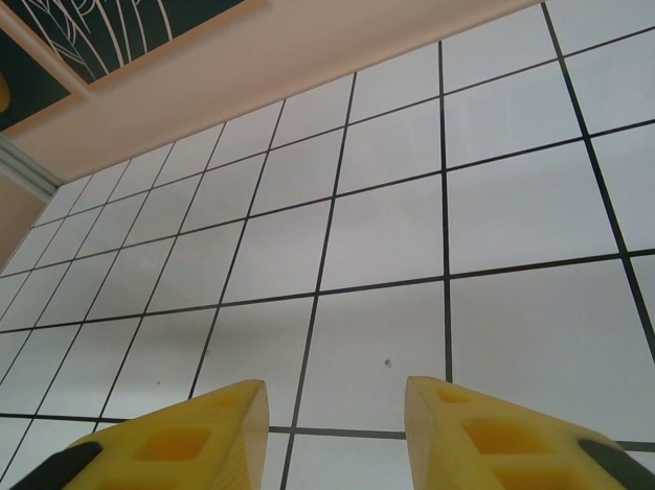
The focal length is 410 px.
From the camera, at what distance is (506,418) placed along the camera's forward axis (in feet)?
0.228

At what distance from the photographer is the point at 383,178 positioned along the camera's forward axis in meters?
0.361

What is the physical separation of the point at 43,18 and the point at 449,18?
0.516m

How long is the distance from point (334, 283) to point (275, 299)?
0.053 metres

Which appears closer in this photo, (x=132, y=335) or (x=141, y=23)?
(x=132, y=335)

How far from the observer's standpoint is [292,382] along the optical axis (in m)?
0.284

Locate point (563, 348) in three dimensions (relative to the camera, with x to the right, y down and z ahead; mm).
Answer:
(126, 55, 218)

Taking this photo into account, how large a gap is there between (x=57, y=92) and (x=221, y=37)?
1.007ft

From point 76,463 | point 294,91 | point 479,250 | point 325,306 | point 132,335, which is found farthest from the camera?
point 294,91

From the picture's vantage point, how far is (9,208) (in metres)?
0.754

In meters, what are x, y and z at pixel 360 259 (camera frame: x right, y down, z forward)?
(0.026, 0.011, 0.320)

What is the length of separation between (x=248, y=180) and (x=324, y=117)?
11.1 cm

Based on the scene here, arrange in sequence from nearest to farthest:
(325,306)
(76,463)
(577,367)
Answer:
(76,463), (577,367), (325,306)

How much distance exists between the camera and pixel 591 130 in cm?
28.9

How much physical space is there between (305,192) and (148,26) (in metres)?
0.333

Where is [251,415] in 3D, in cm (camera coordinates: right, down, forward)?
(-1.4, 3.3, 7.9)

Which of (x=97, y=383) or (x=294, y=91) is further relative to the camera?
(x=294, y=91)

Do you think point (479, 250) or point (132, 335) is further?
point (132, 335)

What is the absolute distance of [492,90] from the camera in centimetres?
36.1

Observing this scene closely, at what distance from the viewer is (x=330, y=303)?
309 millimetres

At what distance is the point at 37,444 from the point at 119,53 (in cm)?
48.5

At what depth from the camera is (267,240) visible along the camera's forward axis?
386 millimetres

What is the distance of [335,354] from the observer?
28.2 centimetres
